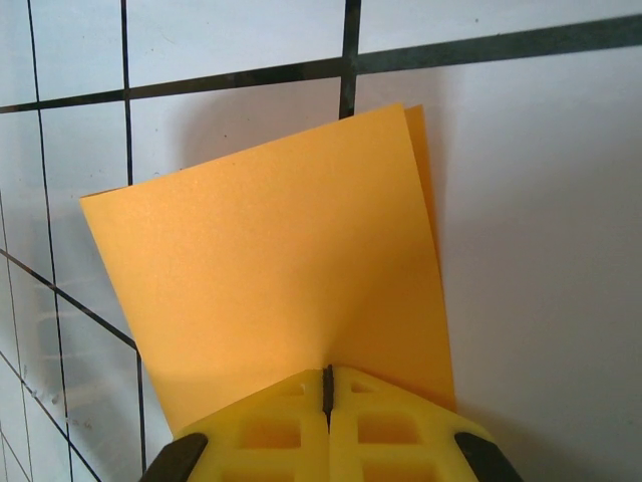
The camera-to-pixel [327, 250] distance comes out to 3.3 in.
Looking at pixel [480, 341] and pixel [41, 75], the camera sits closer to pixel [480, 341].
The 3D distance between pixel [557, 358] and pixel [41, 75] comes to 9.6 in.
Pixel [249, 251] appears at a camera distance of 3.7 in.
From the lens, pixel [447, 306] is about 2.9 in away.
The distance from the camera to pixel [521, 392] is 2.7 in.
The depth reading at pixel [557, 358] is 2.5 in.
